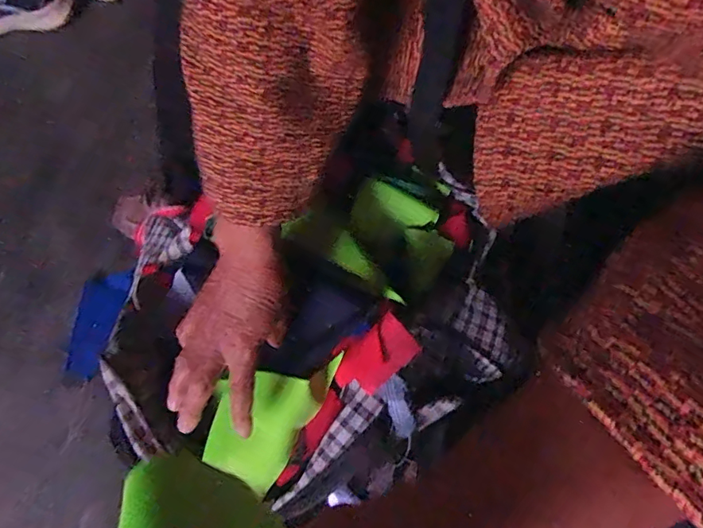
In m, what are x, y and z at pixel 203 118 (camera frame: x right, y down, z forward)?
(-0.101, -0.100, 0.350)

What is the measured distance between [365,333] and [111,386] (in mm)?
238

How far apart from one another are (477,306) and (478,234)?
81mm

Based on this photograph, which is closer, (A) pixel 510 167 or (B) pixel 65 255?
(A) pixel 510 167

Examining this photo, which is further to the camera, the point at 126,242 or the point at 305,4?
the point at 126,242

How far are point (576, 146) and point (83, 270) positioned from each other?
0.669 meters

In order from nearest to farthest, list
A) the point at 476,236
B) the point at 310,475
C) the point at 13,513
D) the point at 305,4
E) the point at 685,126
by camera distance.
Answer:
the point at 685,126 < the point at 305,4 < the point at 310,475 < the point at 476,236 < the point at 13,513

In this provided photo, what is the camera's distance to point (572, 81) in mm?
296

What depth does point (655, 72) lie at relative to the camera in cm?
26.7

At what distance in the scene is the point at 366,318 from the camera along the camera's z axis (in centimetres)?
49.5

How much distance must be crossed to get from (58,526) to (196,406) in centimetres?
39.9

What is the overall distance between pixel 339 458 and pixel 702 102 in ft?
1.226

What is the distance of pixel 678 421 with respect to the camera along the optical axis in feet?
0.489

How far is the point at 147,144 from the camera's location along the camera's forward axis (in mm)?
777

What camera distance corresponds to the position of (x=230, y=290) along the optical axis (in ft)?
1.348

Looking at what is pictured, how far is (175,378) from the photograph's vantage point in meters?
0.433

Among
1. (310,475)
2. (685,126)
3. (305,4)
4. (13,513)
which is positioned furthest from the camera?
(13,513)

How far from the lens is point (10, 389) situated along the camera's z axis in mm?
661

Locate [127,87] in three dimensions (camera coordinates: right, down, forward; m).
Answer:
(-0.320, -0.253, 0.728)

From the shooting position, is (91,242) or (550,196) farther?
(91,242)

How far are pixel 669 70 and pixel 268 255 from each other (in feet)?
0.934

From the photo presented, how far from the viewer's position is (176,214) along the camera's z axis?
61.9 centimetres

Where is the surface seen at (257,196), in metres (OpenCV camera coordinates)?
(-0.069, -0.049, 0.372)
